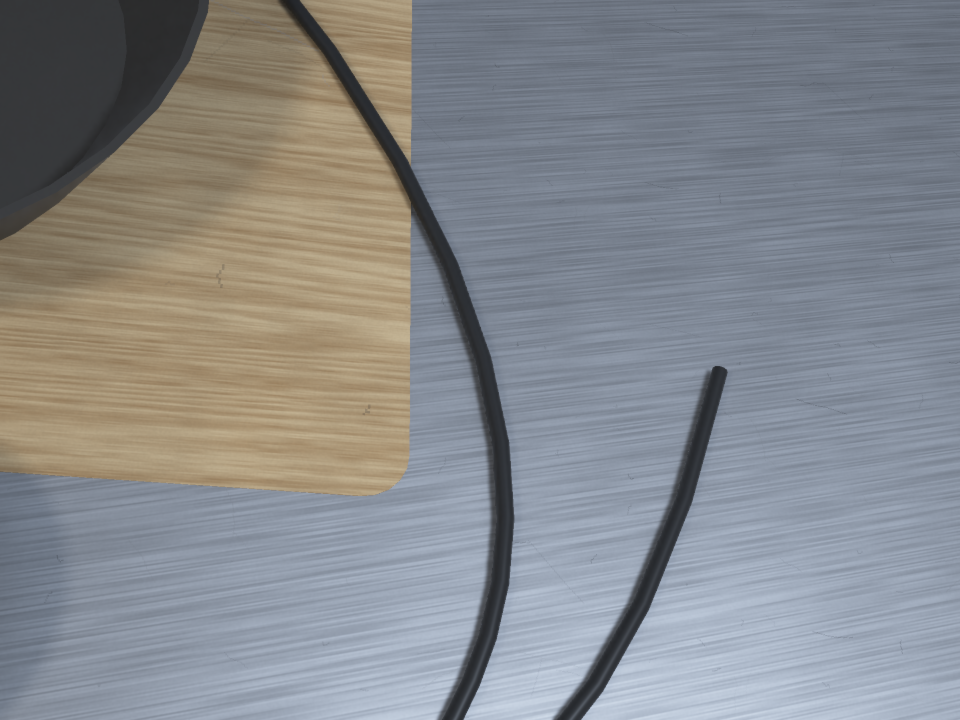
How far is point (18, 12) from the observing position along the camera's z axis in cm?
44.3

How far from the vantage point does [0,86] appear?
42.6 centimetres

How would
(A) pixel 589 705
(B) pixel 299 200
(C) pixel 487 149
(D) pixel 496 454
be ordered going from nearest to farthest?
(A) pixel 589 705, (D) pixel 496 454, (B) pixel 299 200, (C) pixel 487 149

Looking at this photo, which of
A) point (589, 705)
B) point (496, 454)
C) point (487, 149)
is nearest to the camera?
point (589, 705)

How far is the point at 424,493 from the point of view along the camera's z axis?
38.7 centimetres

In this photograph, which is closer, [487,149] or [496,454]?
[496,454]

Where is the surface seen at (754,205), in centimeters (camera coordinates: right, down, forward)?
(9.8, -5.5, 47.3)

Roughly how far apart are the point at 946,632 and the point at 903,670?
2.1cm

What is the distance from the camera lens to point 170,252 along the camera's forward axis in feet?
1.35

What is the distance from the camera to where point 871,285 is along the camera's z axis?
46.5 centimetres

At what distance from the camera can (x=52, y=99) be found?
42.7 cm

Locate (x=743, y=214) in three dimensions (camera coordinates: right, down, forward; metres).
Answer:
(0.094, -0.052, 0.470)

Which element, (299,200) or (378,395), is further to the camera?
(299,200)

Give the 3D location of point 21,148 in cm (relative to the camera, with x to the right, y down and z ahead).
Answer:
(-14.4, -6.6, 41.5)

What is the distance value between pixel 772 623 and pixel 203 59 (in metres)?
0.26

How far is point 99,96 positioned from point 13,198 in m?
0.05

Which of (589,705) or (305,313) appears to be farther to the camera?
(305,313)

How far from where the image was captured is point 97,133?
424 millimetres

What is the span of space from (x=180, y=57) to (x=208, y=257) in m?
0.06

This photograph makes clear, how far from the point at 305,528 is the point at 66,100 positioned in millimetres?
166

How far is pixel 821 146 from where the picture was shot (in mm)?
495

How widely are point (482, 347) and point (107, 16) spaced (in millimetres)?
175

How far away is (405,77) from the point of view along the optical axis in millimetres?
469
